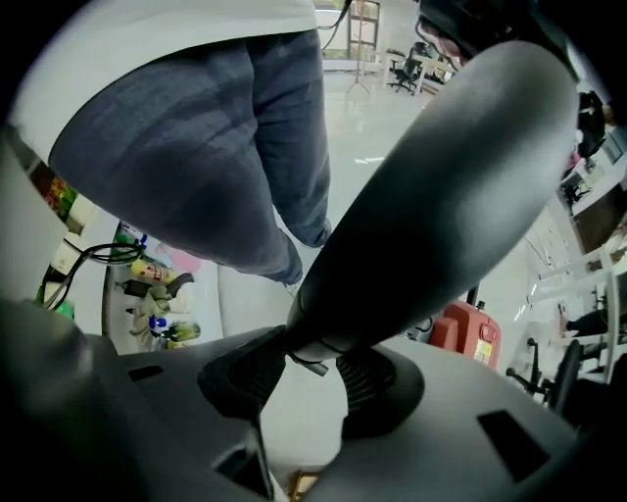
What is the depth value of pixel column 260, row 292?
approximately 672 millimetres
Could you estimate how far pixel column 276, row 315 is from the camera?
approximately 631 millimetres
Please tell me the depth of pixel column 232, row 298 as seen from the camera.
approximately 667 millimetres
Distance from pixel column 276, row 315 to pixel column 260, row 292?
approximately 134 millimetres
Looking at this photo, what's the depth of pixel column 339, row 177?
approximately 903 millimetres
